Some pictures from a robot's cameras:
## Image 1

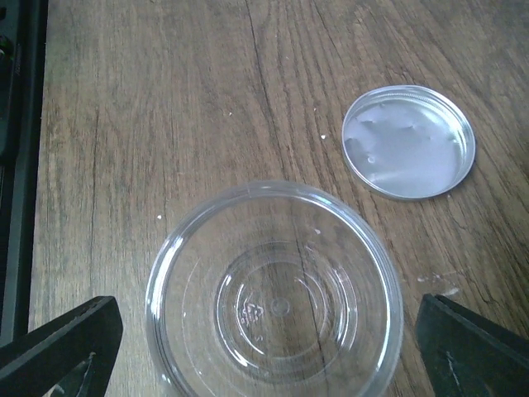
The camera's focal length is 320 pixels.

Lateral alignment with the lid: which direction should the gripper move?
right
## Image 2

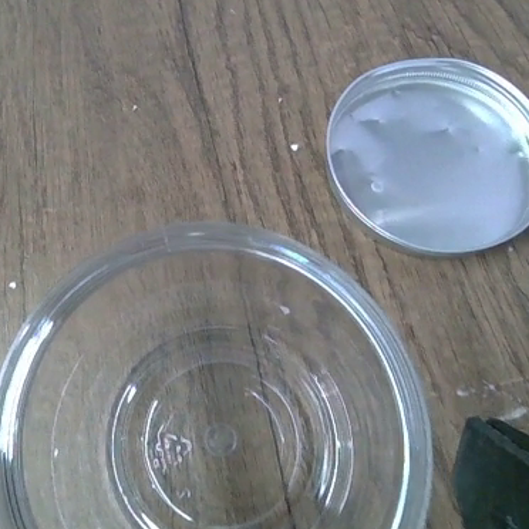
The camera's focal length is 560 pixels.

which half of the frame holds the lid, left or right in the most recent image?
right
